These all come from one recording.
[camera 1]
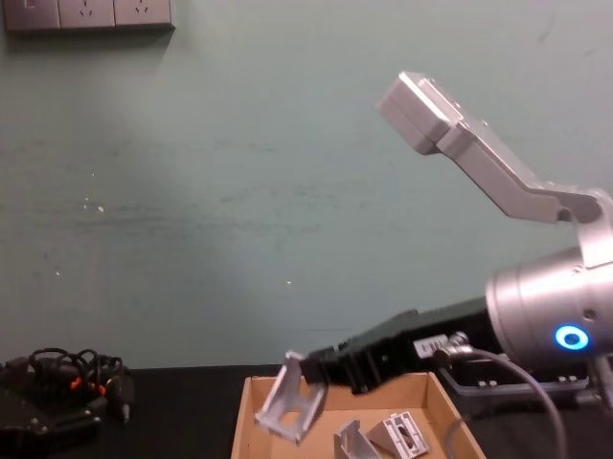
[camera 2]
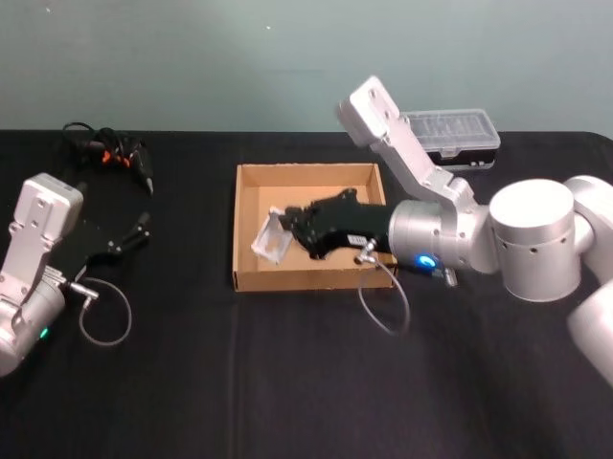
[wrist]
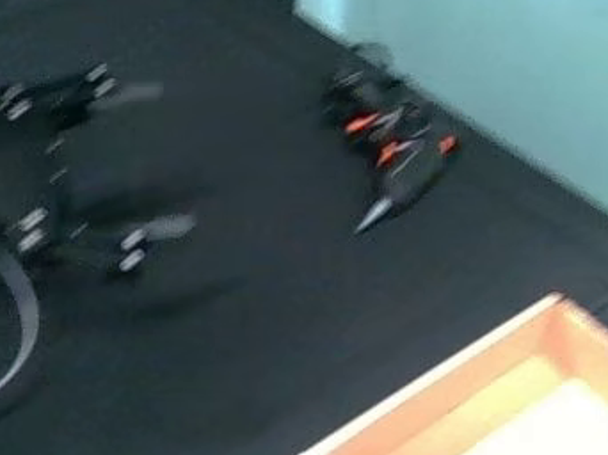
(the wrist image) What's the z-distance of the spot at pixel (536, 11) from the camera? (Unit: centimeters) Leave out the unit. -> 80.6
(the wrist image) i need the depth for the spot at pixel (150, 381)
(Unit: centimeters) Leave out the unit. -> 35.9
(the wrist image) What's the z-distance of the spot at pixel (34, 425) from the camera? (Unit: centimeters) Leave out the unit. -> 33.5
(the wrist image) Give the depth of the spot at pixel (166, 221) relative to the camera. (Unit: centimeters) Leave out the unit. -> 30.8
